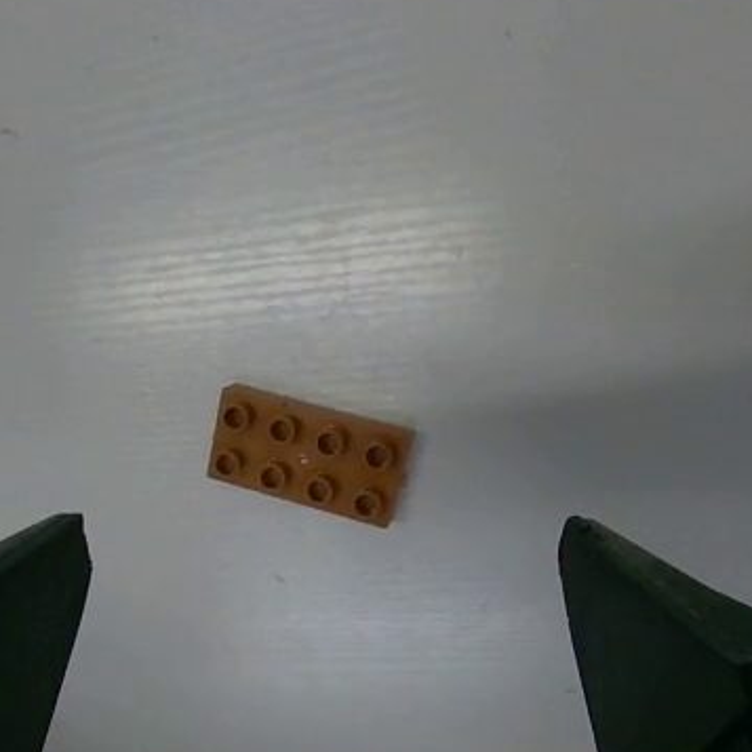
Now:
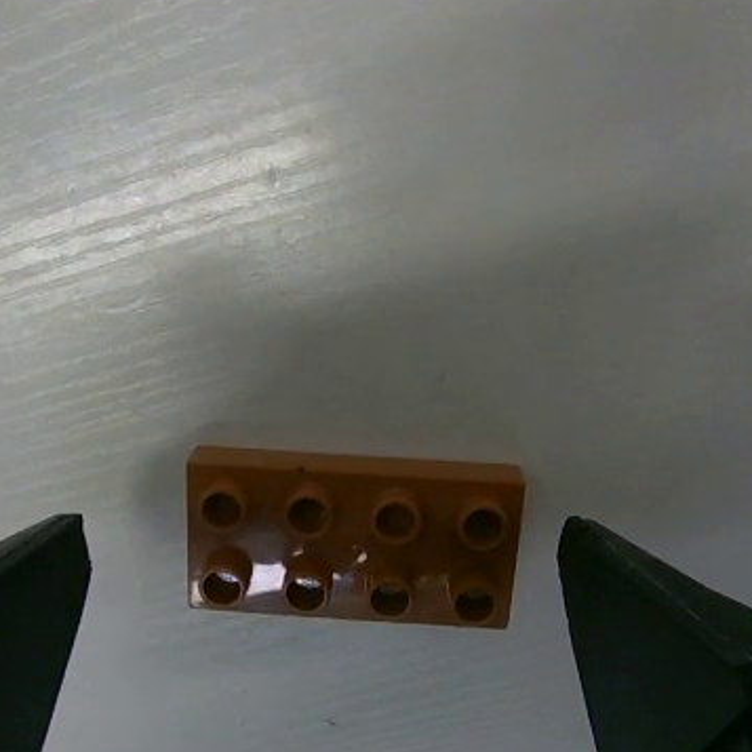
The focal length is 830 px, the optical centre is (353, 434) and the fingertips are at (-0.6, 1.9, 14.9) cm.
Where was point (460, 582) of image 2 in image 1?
[359, 489]
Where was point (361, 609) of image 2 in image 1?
[302, 496]
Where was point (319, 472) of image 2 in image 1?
[296, 407]
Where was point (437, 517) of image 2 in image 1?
[355, 447]
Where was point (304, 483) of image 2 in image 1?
[283, 410]
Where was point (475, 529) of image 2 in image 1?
[370, 457]
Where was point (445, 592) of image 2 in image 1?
[351, 495]
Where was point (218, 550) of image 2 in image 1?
[229, 443]
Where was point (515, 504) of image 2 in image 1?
[398, 445]
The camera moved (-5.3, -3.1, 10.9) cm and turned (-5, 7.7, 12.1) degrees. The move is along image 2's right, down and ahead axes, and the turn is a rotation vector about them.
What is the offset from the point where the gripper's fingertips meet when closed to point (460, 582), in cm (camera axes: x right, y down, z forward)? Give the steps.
In image 1: (359, 489)
Lens distortion: small
Without the rotation = (359, 489) rotated by (5, -7.7, -12.1) degrees = (252, 426)
Parallax in x = 252 - 460 = -208 px
Pixels from centre = 252 - 353 = -101 px
Depth = (focal length * move right - pixels from centre * move ahead) / parallax = (830 * (-5.3) - (-101) * 10.9) / (-208) = (-4399 - (-1100.9)) / (-208) = -3298.1 / (-208) = 15.9 cm
Right of the camera = (x - centre x) * depth / focal length = (460 - 353) * 15.9 / 830 = 2.0 cm
Down from the camera = (y - centre y) * depth / focal length = (582 - 434) * 15.9 / 830 = 2.8 cm
From the fingertips = (right, down, depth) - fingertips = (2.0, 2.8, 15.9) - (-0.6, 1.9, 14.9) = (2.6, 0.9, 1.0) cm
Is that point where the fingertips would close? maybe
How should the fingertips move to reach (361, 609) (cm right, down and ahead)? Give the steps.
In image 1: (302, 496)
Lens distortion: small
Without the rotation = (302, 496) rotated by (5, -7.7, -12.1) degrees = (196, 446)
Parallax in x = 196 - 361 = -165 px
Pixels from centre = 196 - 353 = -157 px
Depth = (focal length * move right - pixels from centre * move ahead) / parallax = (830 * (-5.3) - (-157) * 10.9) / (-165) = (-4399 - (-1711.3)) / (-165) = -2687.7 / (-165) = 16.3 cm
Right of the camera = (x - centre x) * depth / focal length = (361 - 353) * 16.3 / 830 = 0.2 cm
Down from the camera = (y - centre y) * depth / focal length = (609 - 434) * 16.3 / 830 = 3.4 cm
From the fingertips = (right, down, depth) - fingertips = (0.2, 3.4, 16.3) - (-0.6, 1.9, 14.9) = (0.8, 1.5, 1.4) cm
Is that point where the fingertips would close? no
